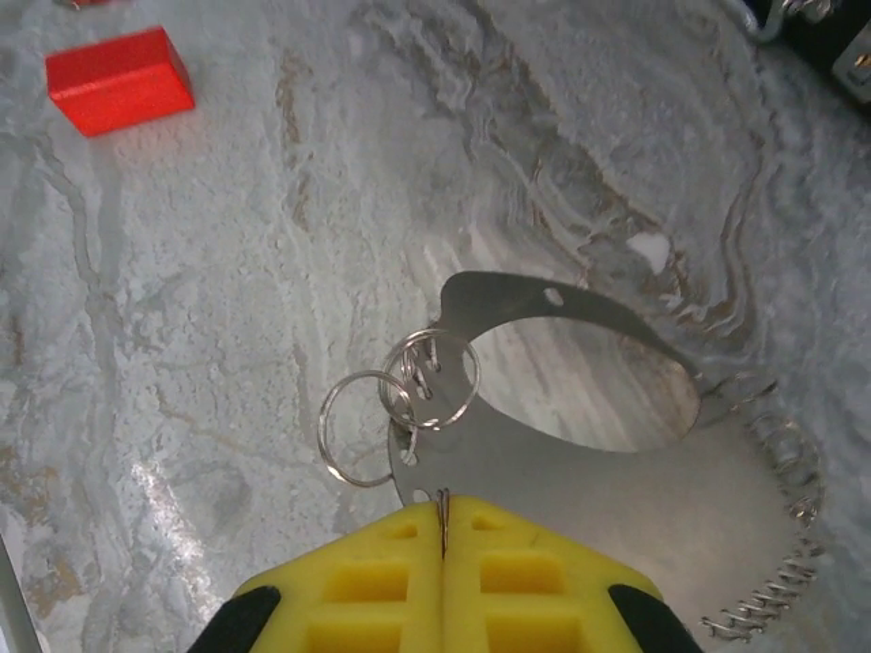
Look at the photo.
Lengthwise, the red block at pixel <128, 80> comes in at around 6.4 centimeters.
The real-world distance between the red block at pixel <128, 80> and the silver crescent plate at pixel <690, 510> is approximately 32.0 centimeters.
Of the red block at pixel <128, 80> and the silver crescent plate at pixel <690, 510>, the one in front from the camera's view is the silver crescent plate.
